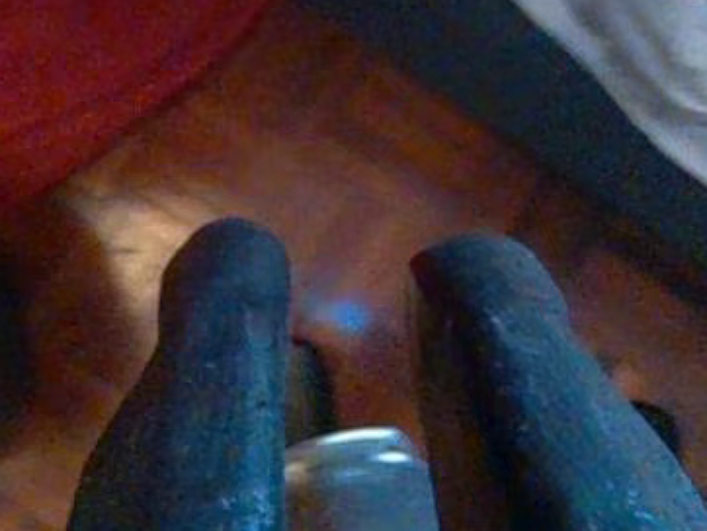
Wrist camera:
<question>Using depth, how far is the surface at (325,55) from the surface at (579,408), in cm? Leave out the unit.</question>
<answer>60.4</answer>
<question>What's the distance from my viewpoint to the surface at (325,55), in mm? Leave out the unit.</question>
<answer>640</answer>
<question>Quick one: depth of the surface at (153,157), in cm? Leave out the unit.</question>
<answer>62.7</answer>
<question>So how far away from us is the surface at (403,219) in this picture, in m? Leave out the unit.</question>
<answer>0.650</answer>
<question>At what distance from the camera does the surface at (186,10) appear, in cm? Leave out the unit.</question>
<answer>51.3</answer>
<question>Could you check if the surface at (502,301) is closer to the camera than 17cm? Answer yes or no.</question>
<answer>yes</answer>
